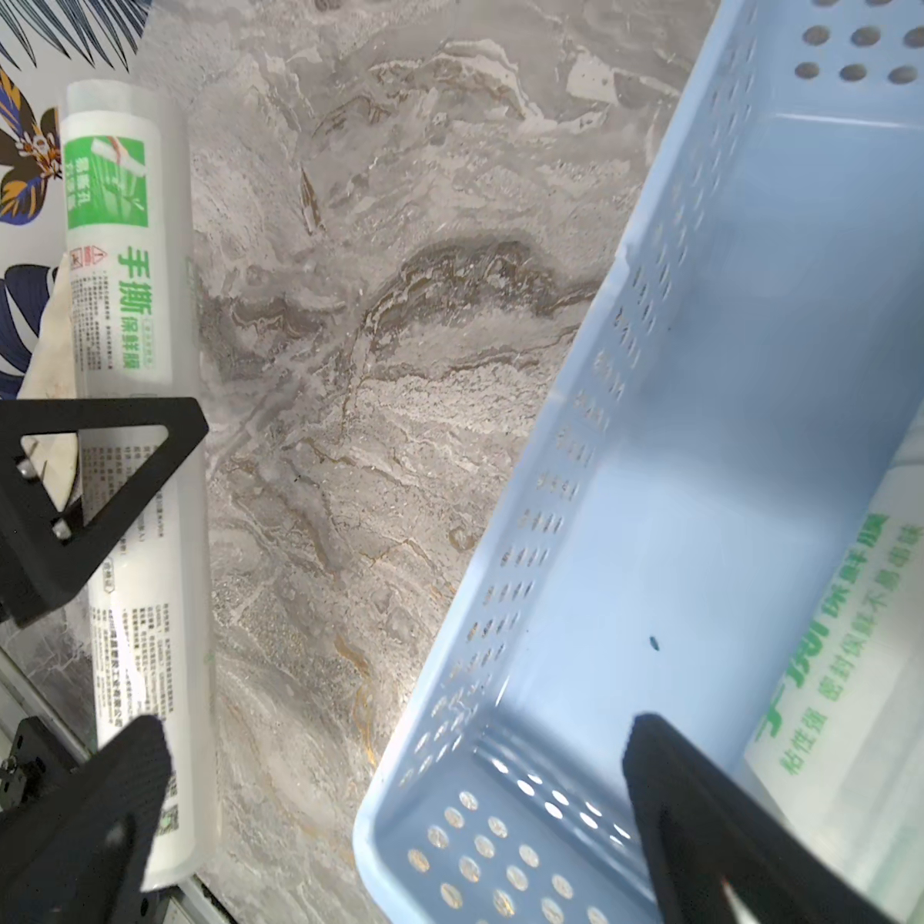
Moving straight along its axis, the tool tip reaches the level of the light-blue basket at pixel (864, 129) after 18 centimeters.
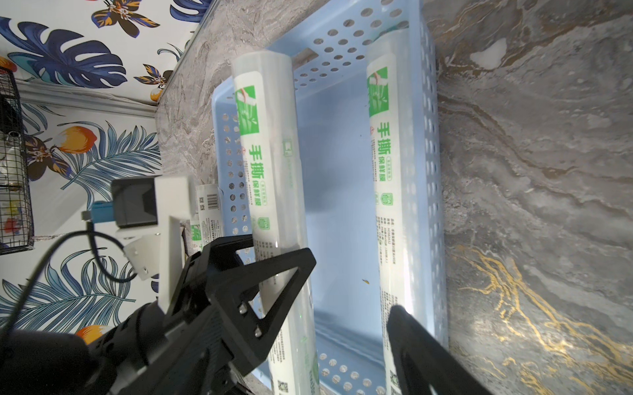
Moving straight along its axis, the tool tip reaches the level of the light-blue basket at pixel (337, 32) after 15 centimeters.
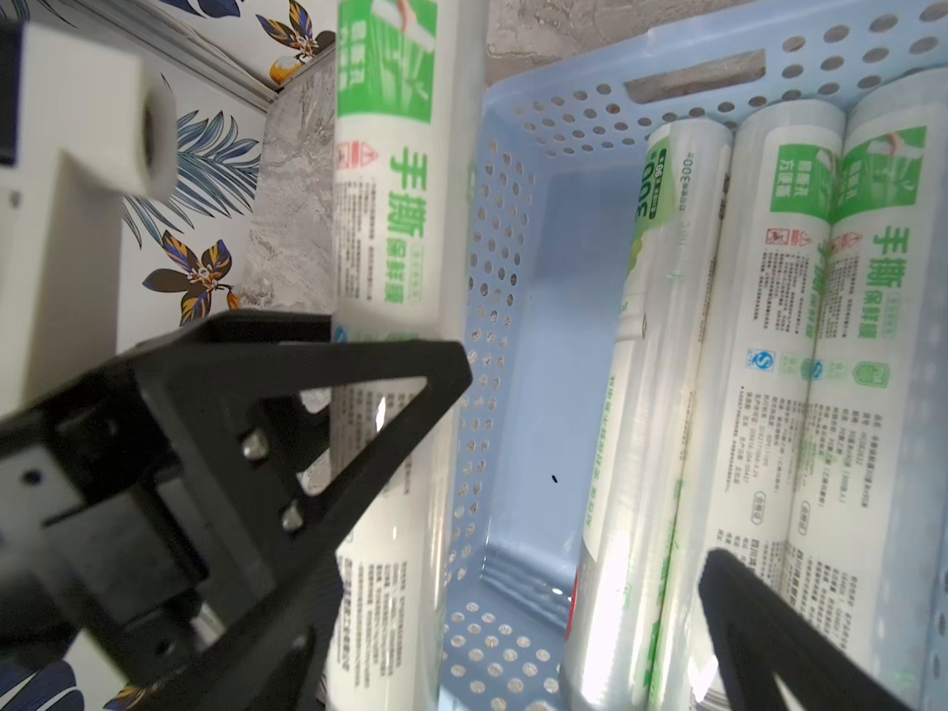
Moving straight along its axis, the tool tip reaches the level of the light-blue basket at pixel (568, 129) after 24 centimeters.
